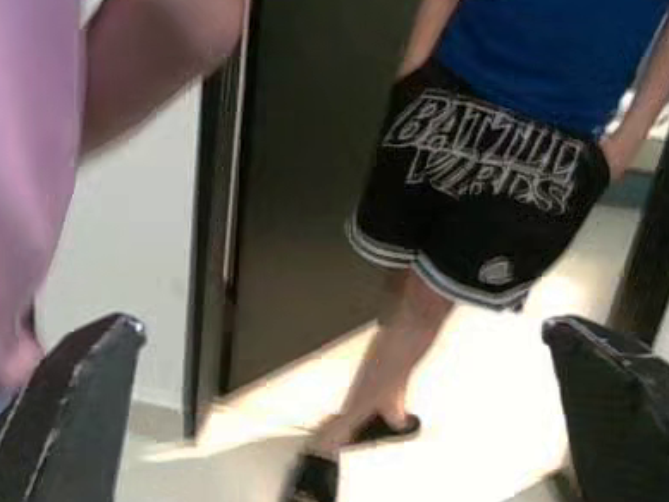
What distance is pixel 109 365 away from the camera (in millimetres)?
95

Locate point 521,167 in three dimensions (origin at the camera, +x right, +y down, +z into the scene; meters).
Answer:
(0.307, -0.138, 1.174)

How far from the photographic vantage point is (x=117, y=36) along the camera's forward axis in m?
0.353

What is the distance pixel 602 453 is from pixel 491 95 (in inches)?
44.77

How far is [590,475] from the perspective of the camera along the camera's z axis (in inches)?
3.91

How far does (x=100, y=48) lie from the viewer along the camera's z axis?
0.359m

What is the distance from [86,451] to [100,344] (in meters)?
0.015

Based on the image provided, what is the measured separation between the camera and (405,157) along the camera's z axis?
1.228 m

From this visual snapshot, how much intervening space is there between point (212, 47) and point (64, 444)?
32.0cm

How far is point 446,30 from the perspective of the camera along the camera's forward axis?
1.206m

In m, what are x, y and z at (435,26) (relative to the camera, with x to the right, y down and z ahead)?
(0.172, -0.385, 1.213)

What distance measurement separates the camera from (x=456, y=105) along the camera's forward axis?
119.0 cm

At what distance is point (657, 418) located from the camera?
0.082 metres

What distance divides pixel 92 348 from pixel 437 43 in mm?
1200

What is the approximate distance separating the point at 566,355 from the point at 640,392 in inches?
0.94

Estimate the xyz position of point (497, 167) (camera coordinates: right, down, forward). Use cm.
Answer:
(26.9, -13.9, 117.9)

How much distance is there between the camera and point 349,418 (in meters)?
1.348
